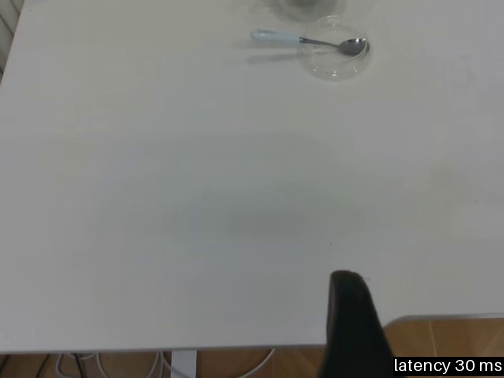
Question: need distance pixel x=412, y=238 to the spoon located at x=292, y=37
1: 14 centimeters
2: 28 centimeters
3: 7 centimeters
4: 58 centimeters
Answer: 2

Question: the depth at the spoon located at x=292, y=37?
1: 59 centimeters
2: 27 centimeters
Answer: 1

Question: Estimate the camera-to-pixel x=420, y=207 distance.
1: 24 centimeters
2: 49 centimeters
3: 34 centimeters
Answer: 2

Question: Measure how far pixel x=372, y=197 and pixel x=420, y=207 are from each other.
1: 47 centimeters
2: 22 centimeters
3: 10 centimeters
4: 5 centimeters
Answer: 4

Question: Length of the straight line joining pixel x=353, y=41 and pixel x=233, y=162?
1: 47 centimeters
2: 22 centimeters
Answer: 2

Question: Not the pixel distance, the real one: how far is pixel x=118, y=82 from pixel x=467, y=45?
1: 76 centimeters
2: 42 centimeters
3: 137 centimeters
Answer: 2

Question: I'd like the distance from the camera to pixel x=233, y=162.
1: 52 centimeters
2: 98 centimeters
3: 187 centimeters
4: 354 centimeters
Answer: 1

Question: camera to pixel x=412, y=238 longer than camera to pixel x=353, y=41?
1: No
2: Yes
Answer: 1

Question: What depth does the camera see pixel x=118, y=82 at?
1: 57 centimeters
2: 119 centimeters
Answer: 1

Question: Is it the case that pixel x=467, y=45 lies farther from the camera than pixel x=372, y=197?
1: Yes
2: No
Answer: 1

